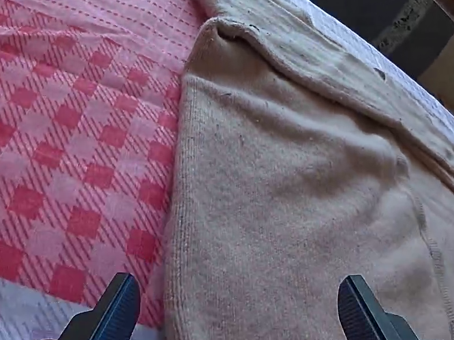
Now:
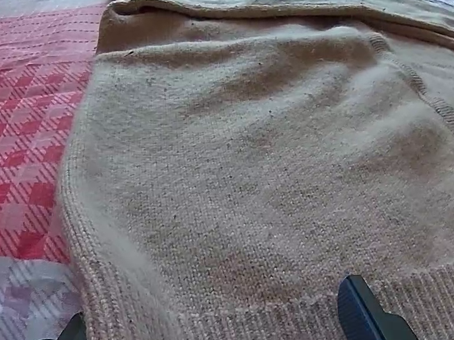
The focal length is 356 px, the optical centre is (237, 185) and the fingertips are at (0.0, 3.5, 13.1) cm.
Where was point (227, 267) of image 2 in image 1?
out of view
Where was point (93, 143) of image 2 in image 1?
[201, 211]
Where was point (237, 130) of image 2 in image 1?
[311, 231]
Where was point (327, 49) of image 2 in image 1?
[372, 163]
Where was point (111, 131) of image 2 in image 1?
[213, 196]
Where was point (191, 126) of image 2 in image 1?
[276, 211]
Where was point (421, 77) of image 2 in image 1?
[424, 213]
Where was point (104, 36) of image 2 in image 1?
[200, 55]
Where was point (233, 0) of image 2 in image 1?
[307, 66]
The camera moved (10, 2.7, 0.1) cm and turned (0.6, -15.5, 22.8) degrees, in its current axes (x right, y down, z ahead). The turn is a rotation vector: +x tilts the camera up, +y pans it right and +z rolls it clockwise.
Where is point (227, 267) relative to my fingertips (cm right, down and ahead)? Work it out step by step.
In image 1: out of view, so can't triangulate
Estimated depth ≈ 12.6 cm
Right of the camera = (x - centre x) · depth / focal length = (227 - 237) · 12.6 / 356 = -0.4 cm
Down from the camera = (y - centre y) · depth / focal length = (267 - 185) · 12.6 / 356 = 2.9 cm
From the fingertips = (right, down, depth) - fingertips = (-0.4, 2.9, 12.6) - (0.0, 3.5, 13.1) = (-0.4, -0.6, -0.5) cm
Between the fingers? yes
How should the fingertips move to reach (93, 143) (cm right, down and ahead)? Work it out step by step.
In image 1: (201, 211)
Lens distortion: large, but it has little effect on this depth
Without the rotation = (201, 211) rotated by (-0.6, 15.5, -22.8) degrees = (309, 208)
Parallax in x = 309 - 93 = 216 px
Pixels from centre = 309 - 237 = 72 px
Depth = (focal length · move right - pixels from centre · move ahead) / parallax = (356 · 10 - 72 · 0.1) / 216 = (3560 - 7.2) / 216 = 3552.8 / 216 = 16.4 cm
Right of the camera ≈ -7.1 cm
Down from the camera ≈ -2.0 cm
From the fingertips = (right, down, depth) - fingertips = (-7.1, -2.0, 16.4) - (0.0, 3.5, 13.1) = (-7.1, -5.5, 3.3) cm
Between the fingers? no
